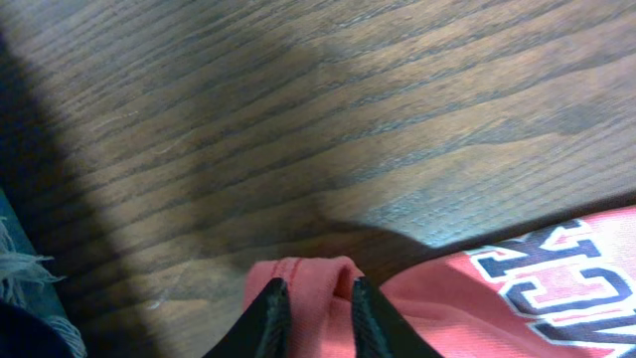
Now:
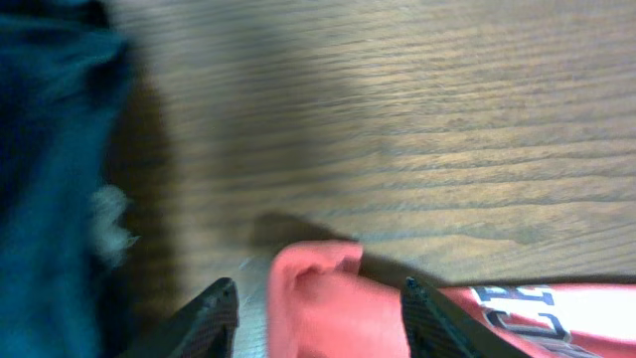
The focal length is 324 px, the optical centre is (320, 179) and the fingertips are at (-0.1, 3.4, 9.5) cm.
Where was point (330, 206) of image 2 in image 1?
[279, 153]
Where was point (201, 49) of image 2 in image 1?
out of view
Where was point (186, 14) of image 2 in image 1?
out of view
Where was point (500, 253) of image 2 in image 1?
[538, 156]
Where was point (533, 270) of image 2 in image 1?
[594, 170]
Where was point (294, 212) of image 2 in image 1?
[234, 173]
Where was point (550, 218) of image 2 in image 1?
[609, 84]
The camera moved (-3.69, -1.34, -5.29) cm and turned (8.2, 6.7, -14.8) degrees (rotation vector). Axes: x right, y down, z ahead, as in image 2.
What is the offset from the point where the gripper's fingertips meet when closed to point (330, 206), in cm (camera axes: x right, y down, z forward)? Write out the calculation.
In image 1: (279, 153)
Lens distortion: small
Corrected for the turn = (279, 153) rotated by (-8.2, -6.7, 14.8) degrees = (243, 184)
Disparity in x = 243 - 330 = -87 px
Pixels from centre = 243 - 320 = -77 px
Depth = (focal length × move right - pixels from centre × move ahead) / disparity = (324 × (-3.69) - (-77) × (-5.29)) / (-87) = (-1195.56 - 407.33) / (-87) = -1602.89 / (-87) = 18.4 cm
Right of the camera = (x - centre x) × depth / focal length = (330 - 320) × 18.4 / 324 = 0.6 cm
Down from the camera = (y - centre y) × depth / focal length = (206 - 179) × 18.4 / 324 = 1.5 cm
From the fingertips = (right, down, depth) - fingertips = (0.6, 1.5, 18.4) - (-0.1, 3.4, 9.5) = (0.7, -1.9, 8.9) cm
Between the fingers? no
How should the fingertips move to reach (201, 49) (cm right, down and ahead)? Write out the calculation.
In image 1: out of view, so can't triangulate
Depth by eye ≈ 19.4 cm
Right of the camera = (x - centre x) × depth / focal length = (201 - 320) × 19.4 / 324 = -7.1 cm
Down from the camera = (y - centre y) × depth / focal length = (49 - 179) × 19.4 / 324 = -7.8 cm
From the fingertips = (right, down, depth) - fingertips = (-7.1, -7.8, 19.4) - (-0.1, 3.4, 9.5) = (-7.0, -11.2, 9.9) cm
Between the fingers? no
